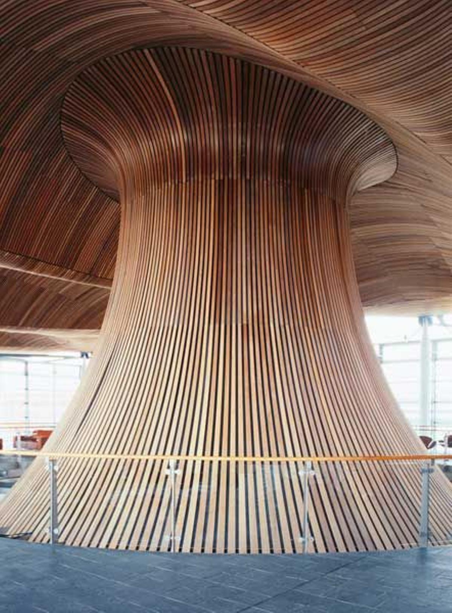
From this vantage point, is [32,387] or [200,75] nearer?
[200,75]

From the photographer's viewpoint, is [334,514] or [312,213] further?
[312,213]

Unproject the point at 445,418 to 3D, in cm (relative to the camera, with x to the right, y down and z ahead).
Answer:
(829, 422, 2425)

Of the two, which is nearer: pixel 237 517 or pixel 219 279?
pixel 237 517

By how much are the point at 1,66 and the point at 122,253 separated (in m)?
2.58

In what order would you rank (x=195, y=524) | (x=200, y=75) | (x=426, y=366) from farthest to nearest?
(x=426, y=366) → (x=200, y=75) → (x=195, y=524)

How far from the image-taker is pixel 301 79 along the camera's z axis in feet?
19.9

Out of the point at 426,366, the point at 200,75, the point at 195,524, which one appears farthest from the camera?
the point at 426,366

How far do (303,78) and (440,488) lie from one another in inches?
160

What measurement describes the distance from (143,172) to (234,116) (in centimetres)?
140

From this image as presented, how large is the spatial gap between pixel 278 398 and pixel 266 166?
263cm

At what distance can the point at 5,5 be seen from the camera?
5465 mm

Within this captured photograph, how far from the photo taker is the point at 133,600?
3863mm

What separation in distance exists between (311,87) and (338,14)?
98.4 inches

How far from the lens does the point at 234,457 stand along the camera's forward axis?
5117 millimetres

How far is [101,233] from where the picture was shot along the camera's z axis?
37.3 feet

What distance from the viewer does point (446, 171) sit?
7629 mm

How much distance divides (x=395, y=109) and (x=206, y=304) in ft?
9.11

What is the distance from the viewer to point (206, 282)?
700cm

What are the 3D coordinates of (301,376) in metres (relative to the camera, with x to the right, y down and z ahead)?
(0.77, 0.73, 6.63)

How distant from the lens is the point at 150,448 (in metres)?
6.16

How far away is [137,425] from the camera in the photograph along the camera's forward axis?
20.9 ft

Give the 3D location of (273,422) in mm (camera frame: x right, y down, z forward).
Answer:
(461, 1136, 6277)
